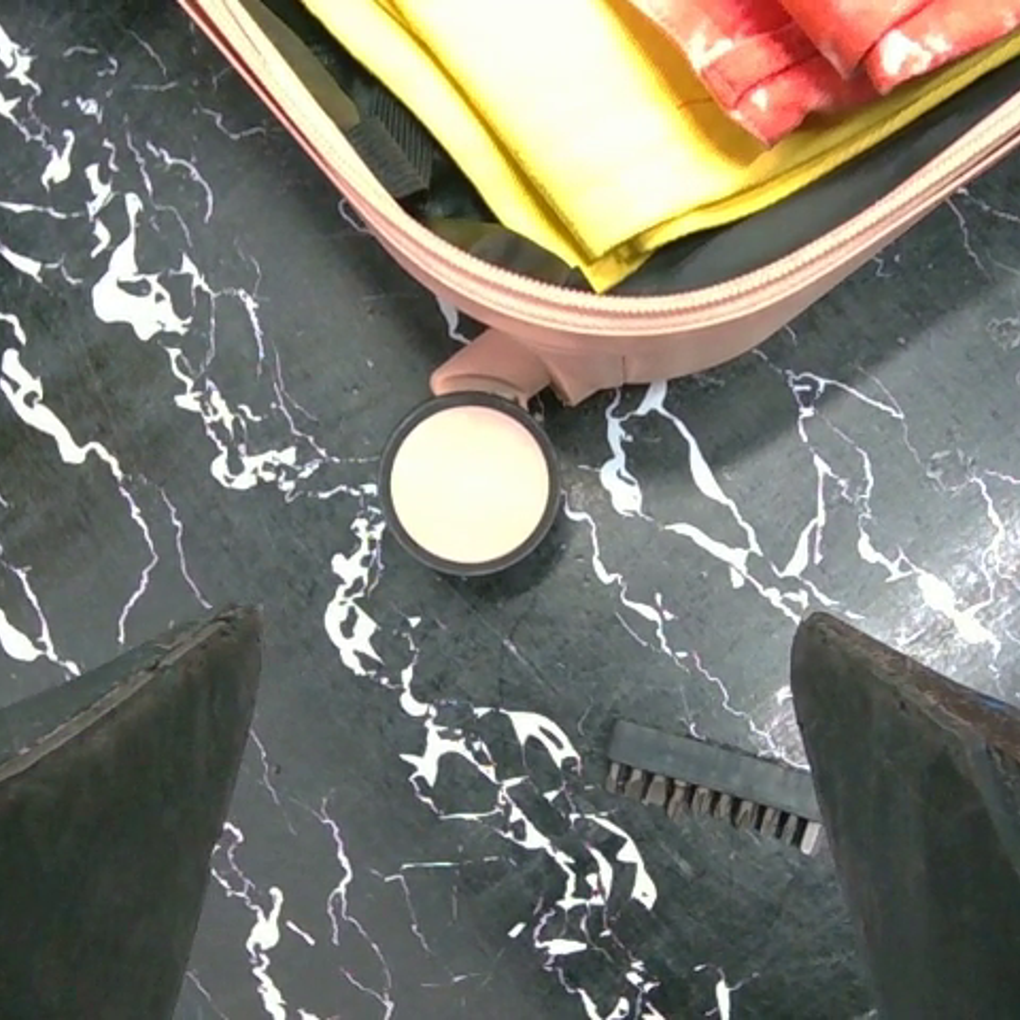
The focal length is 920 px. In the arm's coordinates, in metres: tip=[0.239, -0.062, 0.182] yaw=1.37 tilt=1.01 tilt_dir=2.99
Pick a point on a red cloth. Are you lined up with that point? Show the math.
Red cloth: at (793, 58)
Spot straight below the gripper: (559, 632)
Gap right in the picture: about 0.069 m
Gap up in the picture: about 0.161 m
Picture right, in the arm's axes = (cos(yaw), sin(yaw)) = (cos(1.37), sin(1.37)) = (0.199, 0.980)
Picture up, in the arm's axes = (-sin(yaw), cos(yaw)) = (-0.980, 0.199)
Move = gap right * picture right + gap up * picture up = 0.069 * (0.199, 0.980) + 0.161 * (-0.980, 0.199) = (-0.144, 0.100) m
New position = tip + move = (0.239, -0.062) + (-0.144, 0.100) = (0.095, 0.038) m
Distance to move = sqrt((-0.144)^2 + 0.100^2) = 0.175 m
Lined up (within 0.02 m)? 0.175 >= 0.02, so no
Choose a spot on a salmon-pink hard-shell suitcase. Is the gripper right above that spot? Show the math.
Salmon-pink hard-shell suitcase: at (581, 341)
Spot straight below the gripper: (559, 632)
Gap right in the picture: about 0.010 m
Gap up in the picture: about 0.068 m
Picture right, in the arm's axes = (cos(yaw), sin(yaw)) = (cos(1.37), sin(1.37)) = (0.199, 0.980)
Picture up, in the arm's axes = (-sin(yaw), cos(yaw)) = (-0.980, 0.199)
Move = gap right * picture right + gap up * picture up = 0.010 * (0.199, 0.980) + 0.068 * (-0.980, 0.199) = (-0.065, 0.023) m
New position = tip + move = (0.239, -0.062) + (-0.065, 0.023) = (0.174, -0.039) m
Distance to move = sqrt((-0.065)^2 + 0.023^2) = 0.069 m
Lined up (within 0.02 m)? 0.069 >= 0.02, so no
